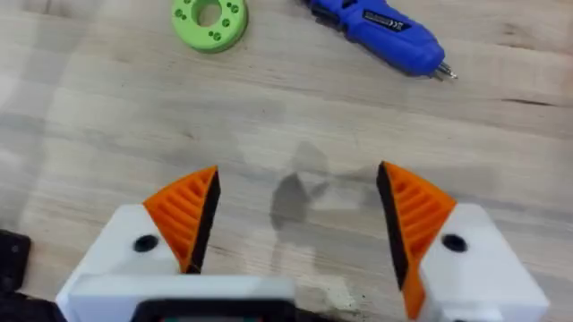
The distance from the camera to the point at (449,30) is 14.9 in.
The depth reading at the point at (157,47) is 16.4 in.
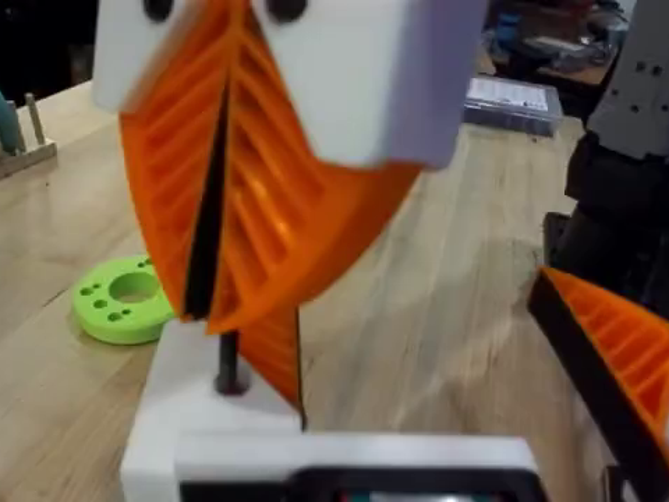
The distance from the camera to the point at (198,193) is 5.4 in.
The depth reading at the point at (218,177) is 5.2 in.
